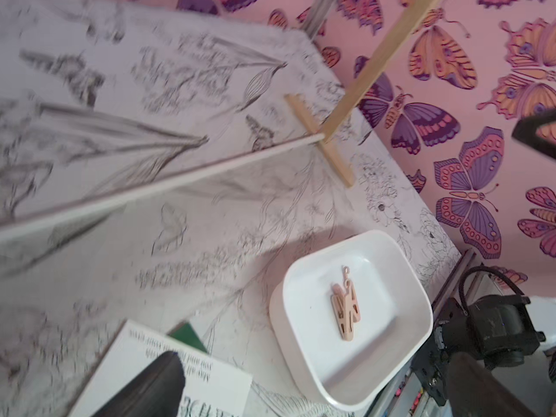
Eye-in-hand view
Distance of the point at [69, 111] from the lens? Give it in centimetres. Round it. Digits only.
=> 39
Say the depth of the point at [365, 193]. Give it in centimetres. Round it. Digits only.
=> 60
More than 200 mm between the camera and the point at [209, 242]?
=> Yep
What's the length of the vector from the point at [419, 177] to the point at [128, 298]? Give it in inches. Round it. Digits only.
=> 28
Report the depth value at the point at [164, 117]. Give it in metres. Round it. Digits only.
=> 0.45
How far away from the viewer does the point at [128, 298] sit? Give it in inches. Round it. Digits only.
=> 13
